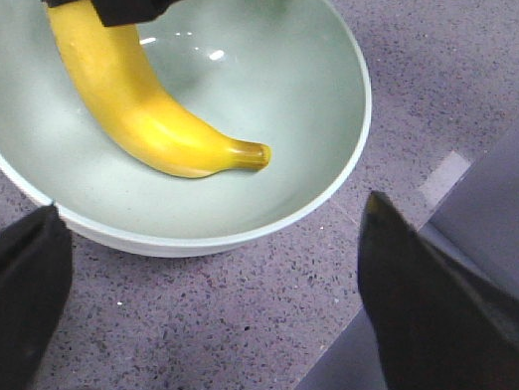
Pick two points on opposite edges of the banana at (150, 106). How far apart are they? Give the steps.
True size ≈ 12.1 cm
Endpoints: (47, 12), (220, 170)
Apparent size = √((220 − 47)² + (170 − 12)²) = 234 px
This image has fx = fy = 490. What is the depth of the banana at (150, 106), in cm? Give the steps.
Distance = focal length × true size / apparent size = 490 × 12.1 / 234 = 25.3 cm
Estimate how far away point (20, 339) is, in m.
0.090
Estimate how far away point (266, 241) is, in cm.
29.5
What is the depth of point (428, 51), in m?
0.421
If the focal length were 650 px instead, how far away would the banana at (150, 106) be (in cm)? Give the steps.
Distance = focal length × true size / apparent size = 650 × 12.1 / 234 = 33.6 cm
